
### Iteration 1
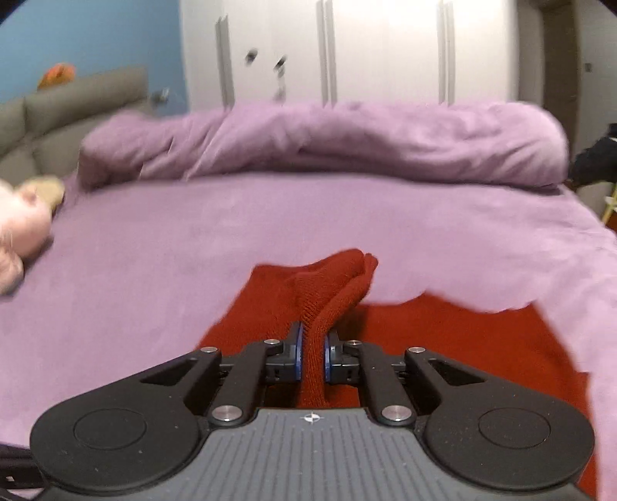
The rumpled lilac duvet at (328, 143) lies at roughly 63.1 centimeters from the camera.
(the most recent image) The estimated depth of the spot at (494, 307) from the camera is 26.7 centimeters.
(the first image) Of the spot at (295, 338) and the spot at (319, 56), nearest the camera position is the spot at (295, 338).

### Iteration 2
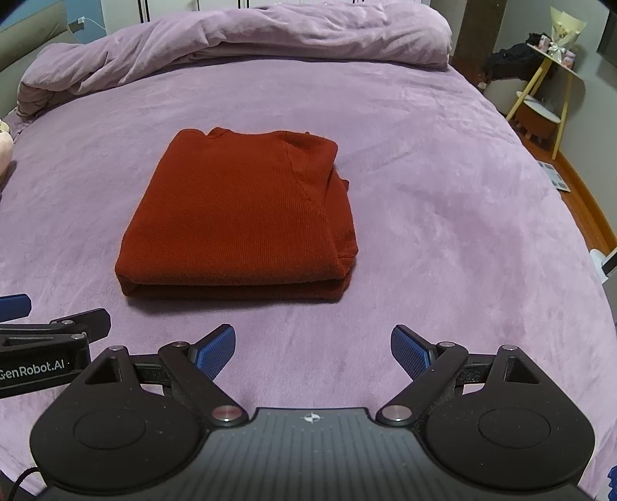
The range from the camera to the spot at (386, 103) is 50.4 centimeters.
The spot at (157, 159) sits 39.1 centimeters from the camera.
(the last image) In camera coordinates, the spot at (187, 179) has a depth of 28.5 centimeters.
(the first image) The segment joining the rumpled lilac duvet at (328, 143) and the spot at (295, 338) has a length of 60.6 centimeters.
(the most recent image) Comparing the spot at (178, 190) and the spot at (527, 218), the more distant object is the spot at (527, 218).
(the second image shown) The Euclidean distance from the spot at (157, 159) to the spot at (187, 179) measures 17.0 centimeters.
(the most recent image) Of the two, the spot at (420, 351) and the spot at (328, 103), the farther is the spot at (328, 103).
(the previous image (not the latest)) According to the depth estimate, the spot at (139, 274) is 37.3 centimeters from the camera.
